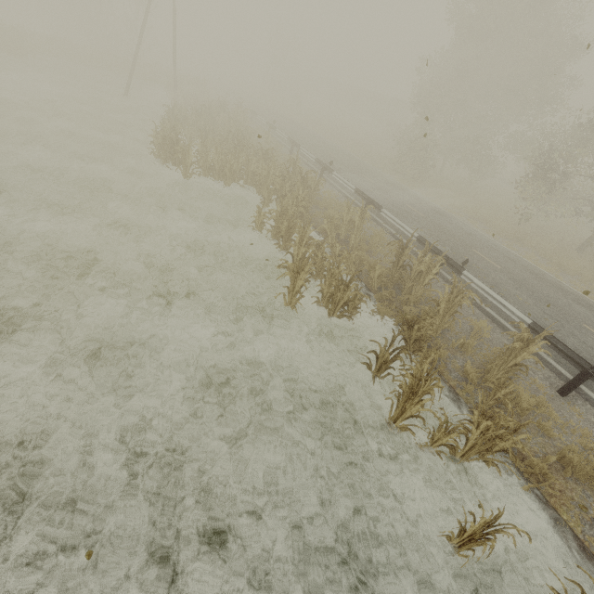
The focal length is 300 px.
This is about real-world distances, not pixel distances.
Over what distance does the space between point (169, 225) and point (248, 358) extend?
651 cm

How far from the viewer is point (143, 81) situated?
3325cm

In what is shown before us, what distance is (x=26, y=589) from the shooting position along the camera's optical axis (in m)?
3.35

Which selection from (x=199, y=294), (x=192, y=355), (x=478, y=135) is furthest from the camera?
(x=478, y=135)

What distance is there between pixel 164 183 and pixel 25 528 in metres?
12.7

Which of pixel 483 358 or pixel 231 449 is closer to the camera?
pixel 231 449

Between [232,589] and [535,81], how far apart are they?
31.2 meters

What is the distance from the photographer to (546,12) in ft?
64.9

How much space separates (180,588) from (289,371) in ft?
12.6

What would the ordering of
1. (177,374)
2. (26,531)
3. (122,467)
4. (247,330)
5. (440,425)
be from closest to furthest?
1. (26,531)
2. (122,467)
3. (440,425)
4. (177,374)
5. (247,330)

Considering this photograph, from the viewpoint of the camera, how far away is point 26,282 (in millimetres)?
6914

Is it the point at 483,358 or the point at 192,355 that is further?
the point at 483,358

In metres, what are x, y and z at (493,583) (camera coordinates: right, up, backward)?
(2.97, -4.33, -4.49)

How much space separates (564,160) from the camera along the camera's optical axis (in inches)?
643

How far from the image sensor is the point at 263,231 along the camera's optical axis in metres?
12.0

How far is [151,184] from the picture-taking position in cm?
1286

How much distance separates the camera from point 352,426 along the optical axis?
604cm

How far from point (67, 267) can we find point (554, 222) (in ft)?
112

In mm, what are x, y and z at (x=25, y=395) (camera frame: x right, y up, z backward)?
(-4545, -1655, -4973)

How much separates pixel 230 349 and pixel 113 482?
3.15 metres

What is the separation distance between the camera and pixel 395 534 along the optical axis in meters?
4.70

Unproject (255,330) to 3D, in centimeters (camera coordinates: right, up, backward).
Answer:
(-105, -86, -754)

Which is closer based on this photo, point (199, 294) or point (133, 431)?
point (133, 431)
